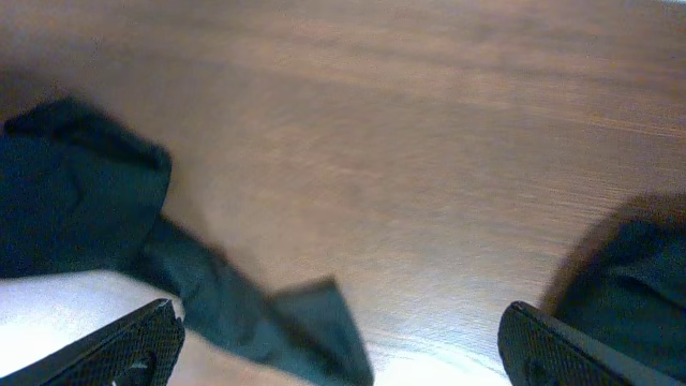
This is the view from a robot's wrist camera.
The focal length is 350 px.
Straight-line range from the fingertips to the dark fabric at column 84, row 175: 38 cm.
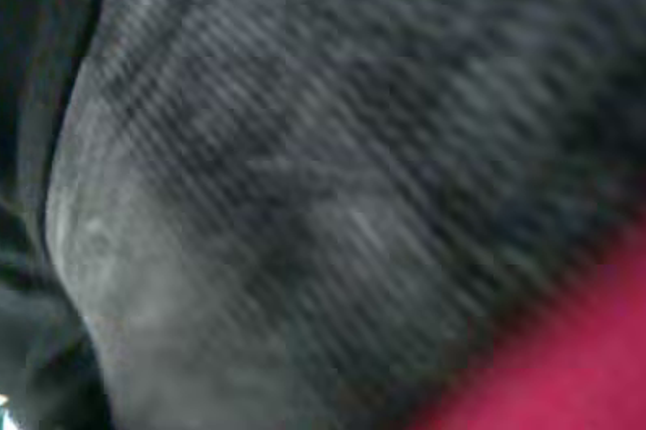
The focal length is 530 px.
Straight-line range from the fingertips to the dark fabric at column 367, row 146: 5 cm.
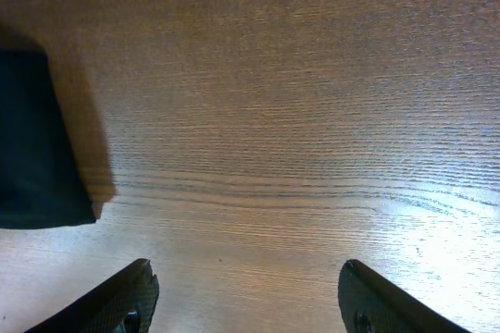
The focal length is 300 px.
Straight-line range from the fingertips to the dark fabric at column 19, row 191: 25 cm.
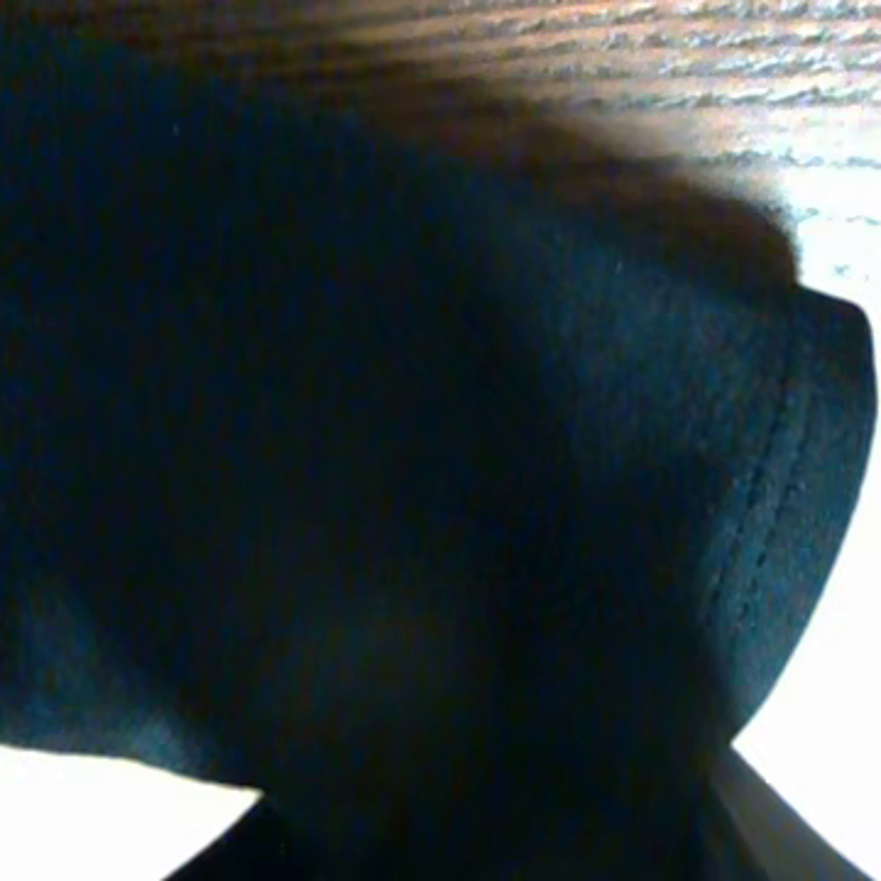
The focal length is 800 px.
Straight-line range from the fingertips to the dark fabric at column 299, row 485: 4 cm.
